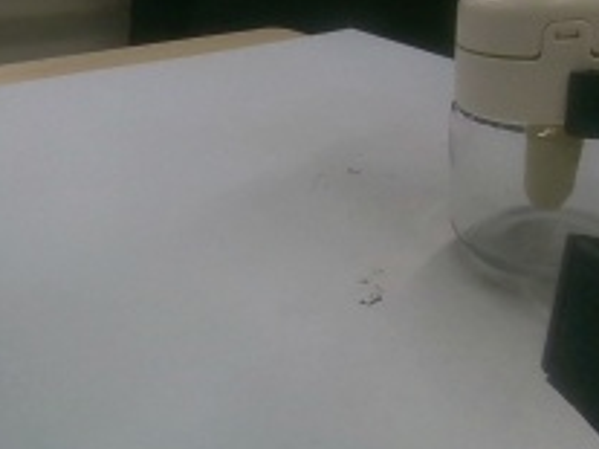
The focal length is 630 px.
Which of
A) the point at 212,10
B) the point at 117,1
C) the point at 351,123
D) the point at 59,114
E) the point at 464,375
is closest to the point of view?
the point at 464,375

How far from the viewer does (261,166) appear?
369 millimetres

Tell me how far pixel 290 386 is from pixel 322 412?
14 millimetres

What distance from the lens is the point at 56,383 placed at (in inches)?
7.65

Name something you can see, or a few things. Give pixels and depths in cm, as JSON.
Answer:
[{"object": "jar", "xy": [513, 85], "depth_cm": 25.4}]

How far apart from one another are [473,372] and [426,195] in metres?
0.147

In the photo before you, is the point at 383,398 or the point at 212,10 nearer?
the point at 383,398

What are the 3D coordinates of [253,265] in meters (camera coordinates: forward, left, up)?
(0.279, 0.021, -0.018)

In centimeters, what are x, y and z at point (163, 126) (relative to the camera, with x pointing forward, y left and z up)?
(39.6, 8.8, 6.4)

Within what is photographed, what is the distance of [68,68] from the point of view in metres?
0.534

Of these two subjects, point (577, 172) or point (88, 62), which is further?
point (88, 62)

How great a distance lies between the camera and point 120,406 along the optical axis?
7.55 inches

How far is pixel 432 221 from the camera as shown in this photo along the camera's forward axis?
34.7 cm

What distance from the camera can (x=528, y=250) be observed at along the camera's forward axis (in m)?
0.278

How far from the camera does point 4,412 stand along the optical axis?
179mm

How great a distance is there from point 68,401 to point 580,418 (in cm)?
17.4

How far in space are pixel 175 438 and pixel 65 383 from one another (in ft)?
0.136

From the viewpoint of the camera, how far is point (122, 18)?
1.914m
